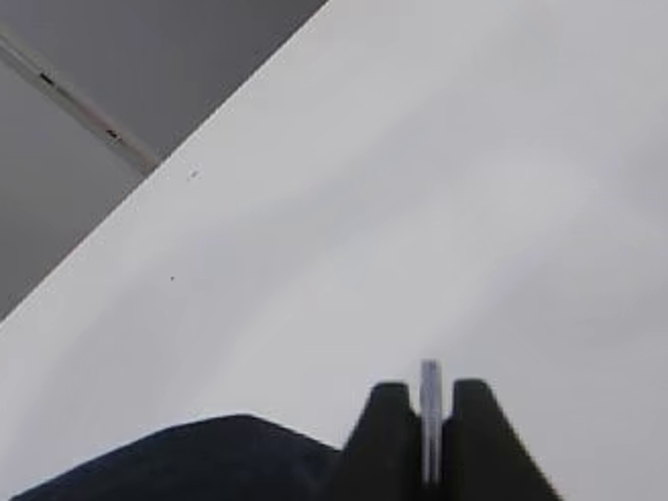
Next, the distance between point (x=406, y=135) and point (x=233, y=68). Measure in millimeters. They're about 951 mm apart.
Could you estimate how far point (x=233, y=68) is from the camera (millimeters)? The depth is 1483 mm.
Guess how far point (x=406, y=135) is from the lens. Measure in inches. 22.6 in or so.
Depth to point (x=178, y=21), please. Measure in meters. 1.422 m from the camera.
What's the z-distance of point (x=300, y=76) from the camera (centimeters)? 72.2 cm.
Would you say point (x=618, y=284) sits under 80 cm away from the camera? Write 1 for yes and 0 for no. 1
